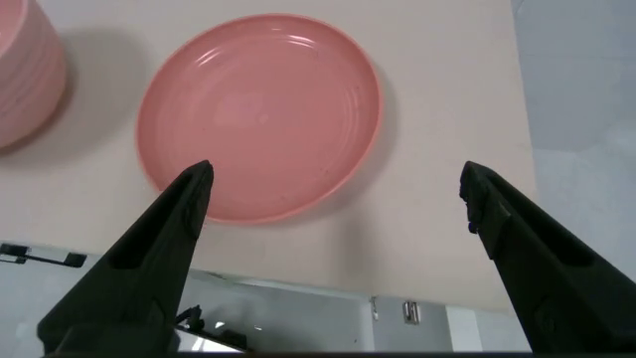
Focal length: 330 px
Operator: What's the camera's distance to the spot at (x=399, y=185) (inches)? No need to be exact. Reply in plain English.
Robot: The estimated depth of the spot at (x=399, y=185) from the camera is 8 inches.
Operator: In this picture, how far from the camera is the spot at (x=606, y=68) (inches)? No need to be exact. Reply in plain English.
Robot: The range from the camera to the spot at (x=606, y=68) is 30 inches.
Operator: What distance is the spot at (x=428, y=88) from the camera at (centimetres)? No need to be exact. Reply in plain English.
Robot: The z-distance from the camera to the spot at (x=428, y=88) is 24 centimetres.
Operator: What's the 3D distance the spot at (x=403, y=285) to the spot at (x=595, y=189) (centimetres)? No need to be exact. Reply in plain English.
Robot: Straight-line distance, the spot at (x=403, y=285) to the spot at (x=595, y=189): 97 centimetres.
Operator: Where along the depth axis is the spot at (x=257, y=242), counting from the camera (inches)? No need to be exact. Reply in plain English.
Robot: The spot at (x=257, y=242) sits 8 inches from the camera.
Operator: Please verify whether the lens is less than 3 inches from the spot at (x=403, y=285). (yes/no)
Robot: no
